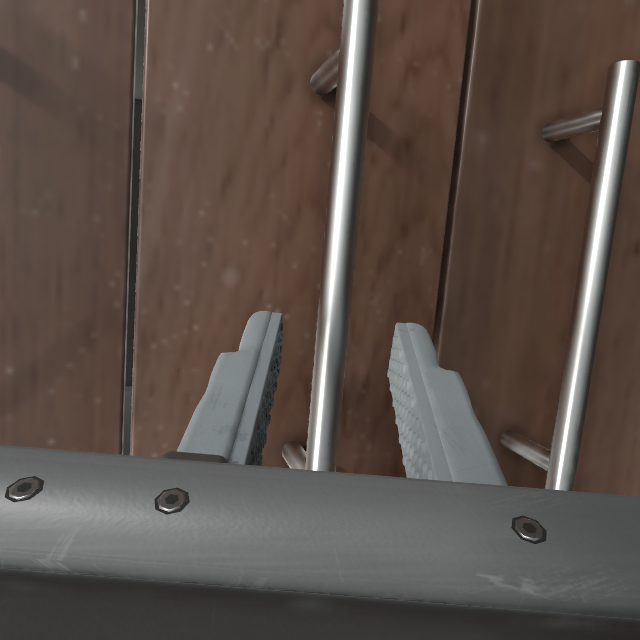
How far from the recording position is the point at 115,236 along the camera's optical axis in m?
0.18

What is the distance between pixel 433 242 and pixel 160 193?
0.12m

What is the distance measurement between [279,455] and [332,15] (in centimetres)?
19.0

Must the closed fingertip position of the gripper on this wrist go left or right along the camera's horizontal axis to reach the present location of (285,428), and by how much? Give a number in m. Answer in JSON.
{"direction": "left", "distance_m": 0.021}

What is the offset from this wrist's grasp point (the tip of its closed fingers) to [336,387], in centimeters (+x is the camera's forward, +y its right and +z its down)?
(1.3, 0.0, 1.7)

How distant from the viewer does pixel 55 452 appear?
75 millimetres

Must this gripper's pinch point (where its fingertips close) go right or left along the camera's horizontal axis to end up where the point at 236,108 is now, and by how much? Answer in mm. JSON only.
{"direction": "left", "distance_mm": 39}

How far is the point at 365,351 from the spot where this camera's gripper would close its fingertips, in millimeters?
66

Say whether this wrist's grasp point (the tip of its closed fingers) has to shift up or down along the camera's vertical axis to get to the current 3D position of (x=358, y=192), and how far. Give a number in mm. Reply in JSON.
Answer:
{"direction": "up", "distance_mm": 52}

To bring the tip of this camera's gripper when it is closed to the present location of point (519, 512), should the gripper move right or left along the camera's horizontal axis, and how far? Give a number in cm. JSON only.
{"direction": "right", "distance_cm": 2.4}

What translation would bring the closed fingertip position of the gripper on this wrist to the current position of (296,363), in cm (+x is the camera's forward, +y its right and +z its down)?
(5.4, -1.6, 1.2)

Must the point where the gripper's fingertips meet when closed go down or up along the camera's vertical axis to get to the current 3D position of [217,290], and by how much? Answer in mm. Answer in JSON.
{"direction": "up", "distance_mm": 20}

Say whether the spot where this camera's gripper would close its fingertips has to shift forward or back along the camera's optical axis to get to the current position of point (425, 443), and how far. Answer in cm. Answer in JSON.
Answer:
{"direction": "back", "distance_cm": 5.8}

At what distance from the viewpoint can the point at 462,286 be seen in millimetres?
240

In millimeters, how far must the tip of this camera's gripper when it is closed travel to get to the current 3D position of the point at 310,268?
59

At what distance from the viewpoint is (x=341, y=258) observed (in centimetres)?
17.0

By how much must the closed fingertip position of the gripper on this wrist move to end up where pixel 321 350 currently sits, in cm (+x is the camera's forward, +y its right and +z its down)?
(1.2, -0.5, 0.3)

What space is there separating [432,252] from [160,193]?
125 millimetres

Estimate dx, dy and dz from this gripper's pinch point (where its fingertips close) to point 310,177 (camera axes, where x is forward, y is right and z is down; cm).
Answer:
(4.3, -1.0, -6.9)

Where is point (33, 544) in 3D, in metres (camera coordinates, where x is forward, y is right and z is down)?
(0.060, -0.036, 0.028)
